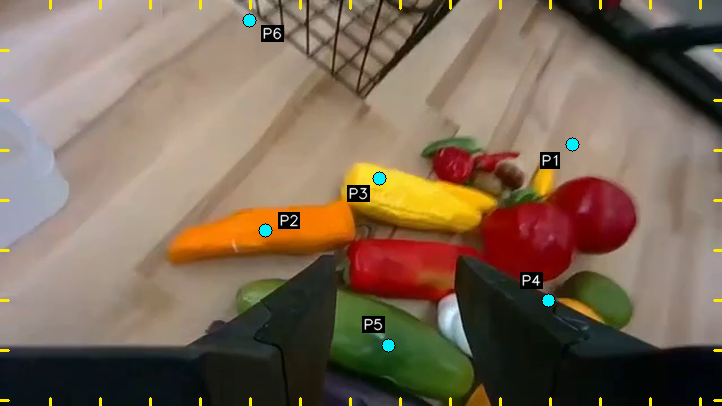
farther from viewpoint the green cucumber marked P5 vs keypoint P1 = Keypoint P1
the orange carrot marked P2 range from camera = 237 millimetres
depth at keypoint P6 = 330 millimetres
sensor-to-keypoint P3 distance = 267 millimetres
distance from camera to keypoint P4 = 75 millimetres
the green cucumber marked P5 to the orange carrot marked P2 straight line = 106 millimetres
